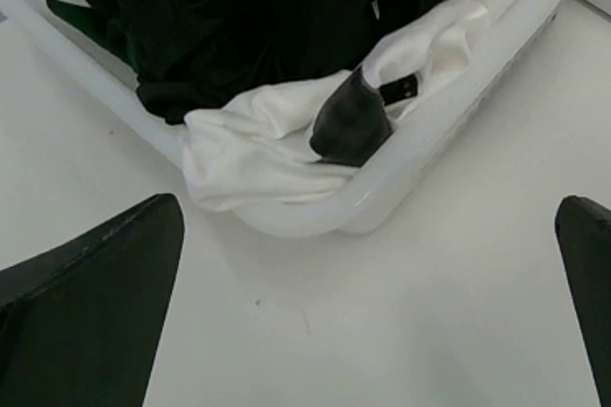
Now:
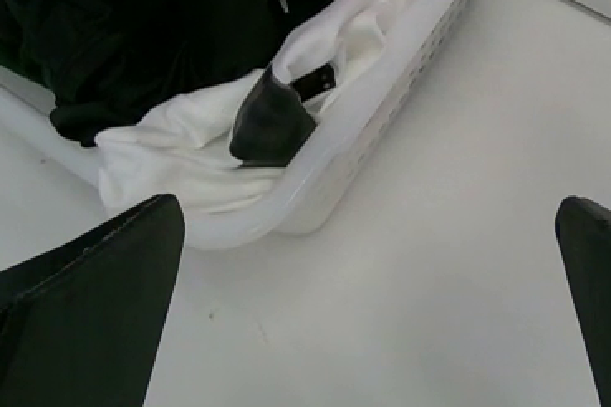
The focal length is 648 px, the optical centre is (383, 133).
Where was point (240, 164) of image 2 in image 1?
[318, 159]
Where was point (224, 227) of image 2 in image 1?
[292, 217]
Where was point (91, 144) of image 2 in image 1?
[178, 122]
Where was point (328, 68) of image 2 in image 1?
[412, 78]
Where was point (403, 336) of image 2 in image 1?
[445, 348]
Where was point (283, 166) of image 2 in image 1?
[358, 166]
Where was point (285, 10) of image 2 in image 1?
[377, 17]
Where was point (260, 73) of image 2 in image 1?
[347, 74]
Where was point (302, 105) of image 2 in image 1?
[383, 109]
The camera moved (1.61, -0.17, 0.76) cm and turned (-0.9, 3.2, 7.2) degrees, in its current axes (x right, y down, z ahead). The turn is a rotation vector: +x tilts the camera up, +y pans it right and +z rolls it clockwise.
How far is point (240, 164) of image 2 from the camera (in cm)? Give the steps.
Same point in image 1: (318, 159)
Lens distortion: small
Corrected for the turn = (318, 159) rotated by (0.9, -3.2, -7.2) degrees = (285, 159)
Shift in x = 285 - 240 = 45 px
Pixels from centre = 285 - 383 = -98 px
Depth = (focal length × move right - pixels from centre × move ahead) / shift = (648 × 1.61 - (-98) × 0.76) / 45 = (1043.28 - (-74.48)) / 45 = 1117.76 / 45 = 24.8 cm
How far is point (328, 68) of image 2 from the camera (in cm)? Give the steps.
Same point in image 1: (412, 78)
Lens distortion: small
Corrected for the turn = (412, 78) rotated by (0.9, -3.2, -7.2) degrees = (368, 67)
Shift in x = 368 - 328 = 40 px
Pixels from centre = 368 - 383 = -15 px
Depth = (focal length × move right - pixels from centre × move ahead) / shift = (648 × 1.61 - (-15) × 0.76) / 40 = (1043.28 - (-11.4)) / 40 = 1054.68 / 40 = 26.4 cm
